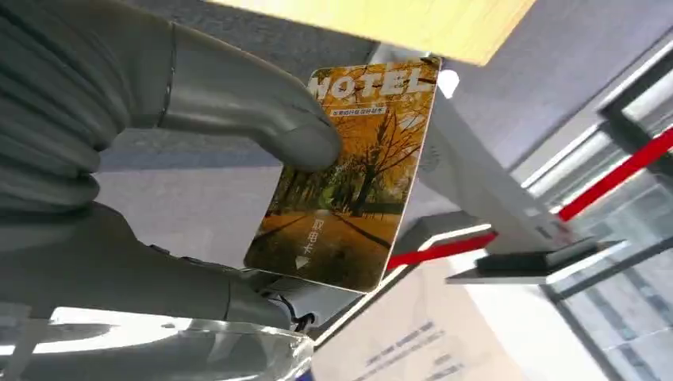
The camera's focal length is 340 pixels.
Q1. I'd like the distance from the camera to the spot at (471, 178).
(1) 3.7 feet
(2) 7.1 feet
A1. (1)

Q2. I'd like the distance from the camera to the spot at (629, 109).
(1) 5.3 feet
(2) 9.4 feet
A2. (2)

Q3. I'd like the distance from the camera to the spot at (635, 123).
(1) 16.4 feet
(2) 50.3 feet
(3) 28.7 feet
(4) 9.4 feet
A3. (4)

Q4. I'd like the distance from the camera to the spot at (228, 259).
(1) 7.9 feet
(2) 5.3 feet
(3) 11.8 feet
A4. (1)

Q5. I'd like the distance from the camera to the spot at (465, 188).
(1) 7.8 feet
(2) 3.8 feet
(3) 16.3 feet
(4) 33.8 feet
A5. (2)

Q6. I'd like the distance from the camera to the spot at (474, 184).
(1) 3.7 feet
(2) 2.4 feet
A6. (1)

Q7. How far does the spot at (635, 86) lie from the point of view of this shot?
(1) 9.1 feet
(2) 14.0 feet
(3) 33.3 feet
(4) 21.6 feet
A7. (1)

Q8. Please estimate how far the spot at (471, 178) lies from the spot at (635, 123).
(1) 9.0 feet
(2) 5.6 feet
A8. (1)

